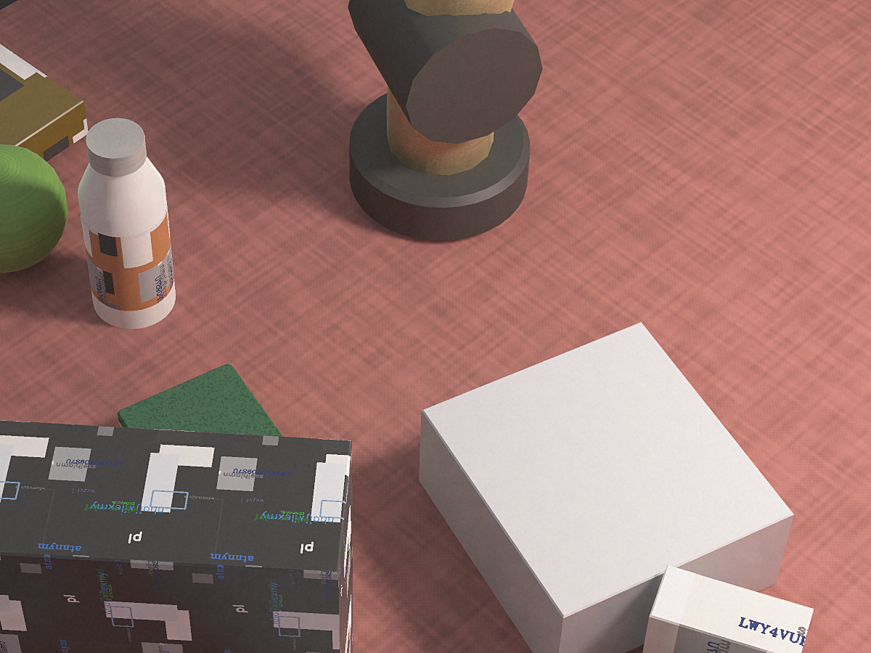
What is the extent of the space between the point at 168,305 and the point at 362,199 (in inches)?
5.20

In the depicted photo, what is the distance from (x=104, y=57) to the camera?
4.310 ft

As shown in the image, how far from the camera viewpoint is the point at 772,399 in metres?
1.147

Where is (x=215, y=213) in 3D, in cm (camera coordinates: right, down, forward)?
(-12.7, -6.5, 122.8)

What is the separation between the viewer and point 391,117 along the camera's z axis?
1.194 m

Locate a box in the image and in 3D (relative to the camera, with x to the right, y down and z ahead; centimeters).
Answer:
[597,492], at (7.8, 8.0, 102.8)

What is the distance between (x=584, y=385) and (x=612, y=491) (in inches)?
2.65

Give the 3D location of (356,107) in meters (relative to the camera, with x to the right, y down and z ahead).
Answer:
(-0.048, -0.133, 1.290)

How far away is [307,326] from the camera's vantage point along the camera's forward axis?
1172 millimetres

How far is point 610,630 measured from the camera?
1.013m

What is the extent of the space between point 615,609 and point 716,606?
0.050m

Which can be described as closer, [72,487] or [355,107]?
[72,487]

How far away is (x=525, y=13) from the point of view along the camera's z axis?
1.352 m

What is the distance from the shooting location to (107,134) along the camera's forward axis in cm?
109.2

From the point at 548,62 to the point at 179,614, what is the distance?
59.2 centimetres

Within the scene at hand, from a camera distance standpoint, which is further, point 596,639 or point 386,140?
point 386,140

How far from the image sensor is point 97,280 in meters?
1.147

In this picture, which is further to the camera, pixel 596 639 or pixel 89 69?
pixel 89 69
